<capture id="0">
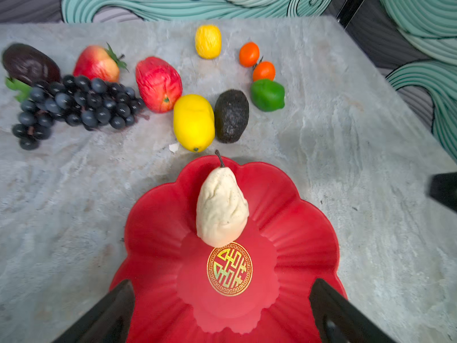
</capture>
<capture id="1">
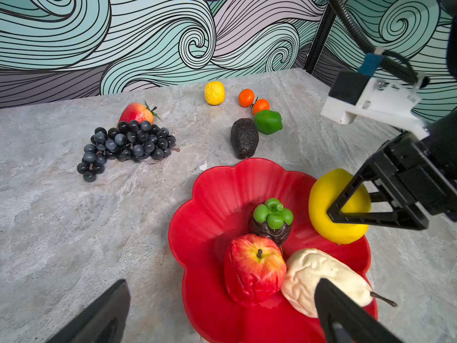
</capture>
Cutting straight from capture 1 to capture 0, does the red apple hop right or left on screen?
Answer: Left
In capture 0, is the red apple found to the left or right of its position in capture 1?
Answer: Left
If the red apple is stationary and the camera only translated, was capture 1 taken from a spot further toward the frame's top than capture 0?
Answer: Yes
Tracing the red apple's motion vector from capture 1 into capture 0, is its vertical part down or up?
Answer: Up
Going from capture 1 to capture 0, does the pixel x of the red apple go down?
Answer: Yes
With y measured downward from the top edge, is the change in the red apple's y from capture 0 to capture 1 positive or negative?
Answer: Positive
